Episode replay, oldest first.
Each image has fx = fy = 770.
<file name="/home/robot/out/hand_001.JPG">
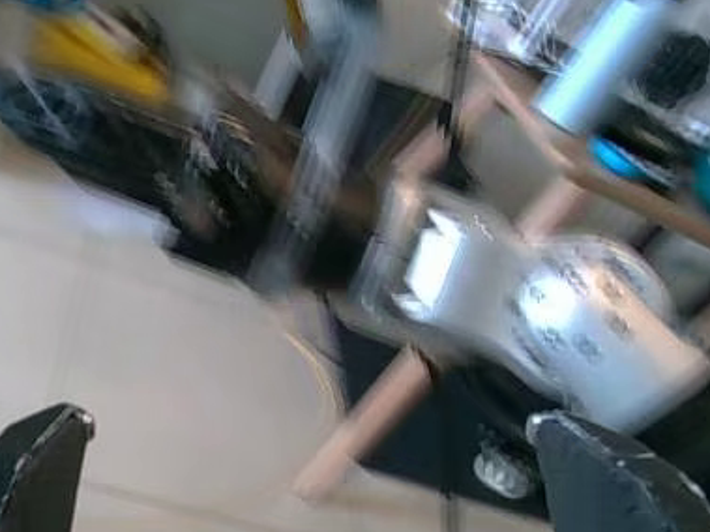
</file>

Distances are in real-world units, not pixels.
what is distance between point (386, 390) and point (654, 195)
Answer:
Around 16.6 in.
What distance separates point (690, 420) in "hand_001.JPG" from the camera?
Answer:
Around 10.1 in.
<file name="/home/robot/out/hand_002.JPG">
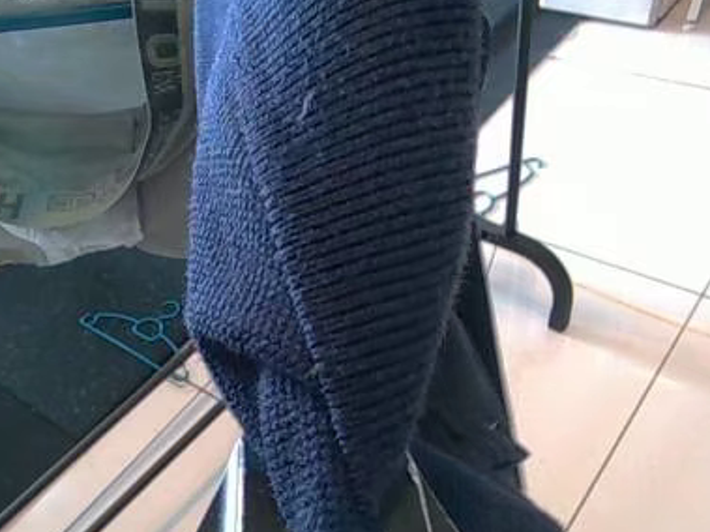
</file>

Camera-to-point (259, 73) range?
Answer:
Around 2.9 in.
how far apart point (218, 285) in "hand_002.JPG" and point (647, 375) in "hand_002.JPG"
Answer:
Around 46.9 in.
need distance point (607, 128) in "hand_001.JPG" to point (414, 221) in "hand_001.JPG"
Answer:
Around 34.3 in.
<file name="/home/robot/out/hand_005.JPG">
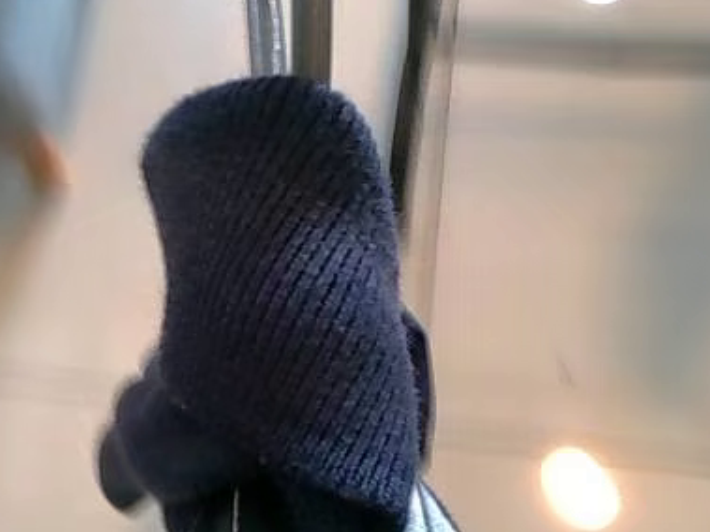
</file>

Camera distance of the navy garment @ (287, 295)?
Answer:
Around 3.0 in.
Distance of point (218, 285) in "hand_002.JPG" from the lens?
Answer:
Around 3.1 in.
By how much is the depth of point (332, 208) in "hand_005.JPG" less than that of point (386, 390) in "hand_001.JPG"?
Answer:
39.2 in.
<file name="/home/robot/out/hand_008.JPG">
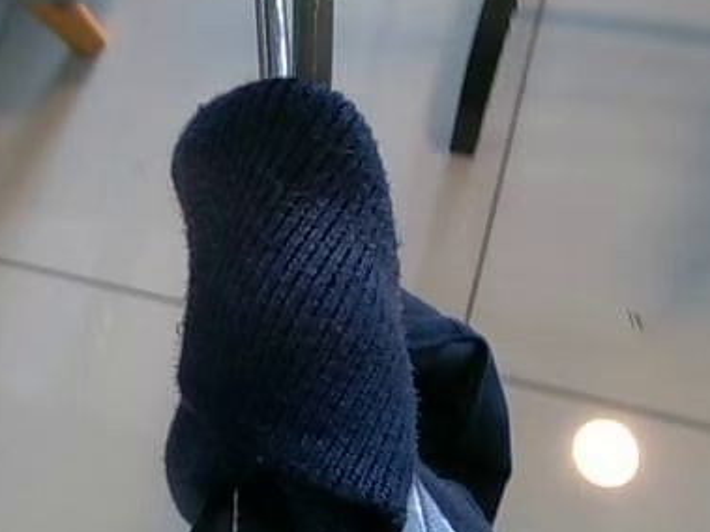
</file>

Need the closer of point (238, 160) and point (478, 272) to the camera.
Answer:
Point (238, 160).
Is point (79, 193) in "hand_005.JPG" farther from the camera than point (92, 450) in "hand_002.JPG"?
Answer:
No.
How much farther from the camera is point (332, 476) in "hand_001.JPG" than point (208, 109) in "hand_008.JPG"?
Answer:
42.3 in.
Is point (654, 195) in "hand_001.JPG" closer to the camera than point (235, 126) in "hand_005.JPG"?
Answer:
No.
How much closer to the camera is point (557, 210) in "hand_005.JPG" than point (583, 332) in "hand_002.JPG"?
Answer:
15.3 in.
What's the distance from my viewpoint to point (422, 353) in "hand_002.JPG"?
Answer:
Around 2.8 in.
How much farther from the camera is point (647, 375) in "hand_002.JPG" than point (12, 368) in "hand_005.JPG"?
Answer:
12.7 in.
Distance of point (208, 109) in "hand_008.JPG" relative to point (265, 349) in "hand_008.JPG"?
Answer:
Around 1.2 in.
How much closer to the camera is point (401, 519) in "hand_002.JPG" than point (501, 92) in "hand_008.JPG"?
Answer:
28.3 in.
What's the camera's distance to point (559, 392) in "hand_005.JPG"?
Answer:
Around 30.5 in.
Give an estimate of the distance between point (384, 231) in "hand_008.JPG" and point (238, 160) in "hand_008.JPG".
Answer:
Around 0.7 in.
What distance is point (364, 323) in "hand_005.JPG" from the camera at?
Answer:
Around 3.1 in.
